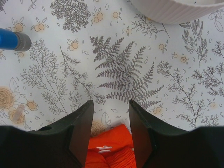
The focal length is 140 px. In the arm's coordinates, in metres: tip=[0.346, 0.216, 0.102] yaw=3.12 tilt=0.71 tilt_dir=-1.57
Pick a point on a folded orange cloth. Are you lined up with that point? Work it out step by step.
Folded orange cloth: pixel (112, 148)
Going straight down, the gripper lands at: (112, 88)
Gap right in the picture ≈ 0.000 m
Gap up in the picture ≈ -0.109 m
Picture right, in the arm's axes = (cos(yaw), sin(yaw)) = (cos(3.12), sin(3.12)) = (-1.000, 0.022)
Picture up, in the arm's axes = (-sin(yaw), cos(yaw)) = (-0.022, -1.000)
Move = gap right * picture right + gap up * picture up = 0.000 * (-1.000, 0.022) + (-0.109) * (-0.022, -1.000) = (0.002, 0.109) m
New position = tip + move = (0.346, 0.216) + (0.002, 0.109) = (0.348, 0.325) m
Length of the move = sqrt(0.002^2 + 0.109^2) = 0.109 m
Lined up (within 0.02 m)? 0.109 >= 0.02, so no
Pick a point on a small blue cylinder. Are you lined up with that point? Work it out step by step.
Small blue cylinder: pixel (13, 40)
Going straight down, the gripper lands at: (112, 88)
Gap right in the picture ≈ -0.136 m
Gap up in the picture ≈ 0.075 m
Picture right, in the arm's axes = (cos(yaw), sin(yaw)) = (cos(3.12), sin(3.12)) = (-1.000, 0.022)
Picture up, in the arm's axes = (-sin(yaw), cos(yaw)) = (-0.022, -1.000)
Move = gap right * picture right + gap up * picture up = -0.136 * (-1.000, 0.022) + 0.075 * (-0.022, -1.000) = (0.134, -0.078) m
New position = tip + move = (0.346, 0.216) + (0.134, -0.078) = (0.480, 0.138) m
Length of the move = sqrt(0.134^2 + (-0.078)^2) = 0.155 m
Lined up (within 0.02 m)? 0.155 >= 0.02, so no
